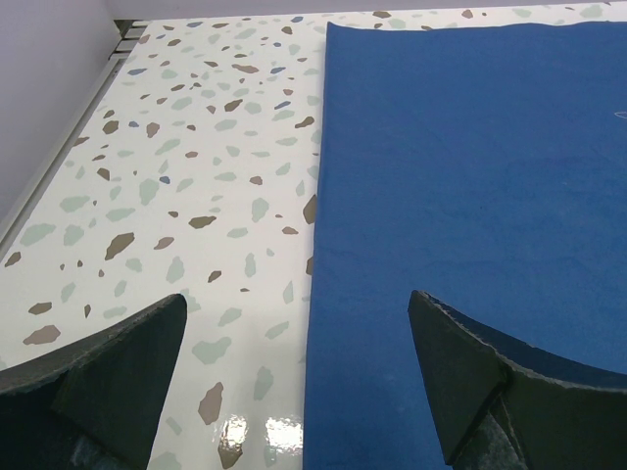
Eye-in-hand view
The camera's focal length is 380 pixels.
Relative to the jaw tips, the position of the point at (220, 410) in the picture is lower.
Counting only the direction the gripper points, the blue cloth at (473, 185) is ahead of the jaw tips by 12.5 centimeters.
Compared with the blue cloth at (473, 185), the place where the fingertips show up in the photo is lower.
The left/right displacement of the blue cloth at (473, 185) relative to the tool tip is 11.8 centimeters right.
